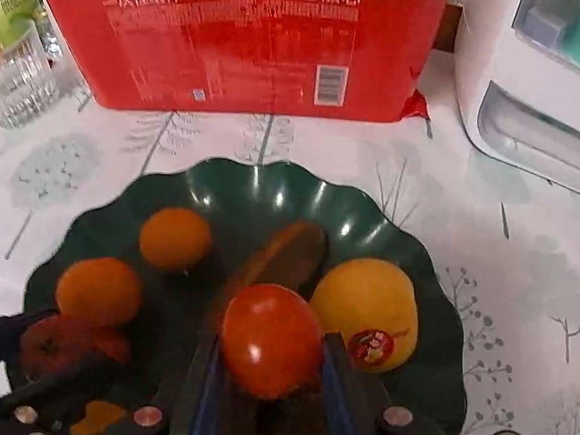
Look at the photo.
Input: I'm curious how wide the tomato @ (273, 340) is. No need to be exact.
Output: Side to side, the width of the tomato @ (273, 340) is about 3 cm.
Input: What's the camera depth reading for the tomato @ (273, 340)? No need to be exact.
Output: The tomato @ (273, 340) appears at a camera distance of 11 cm.
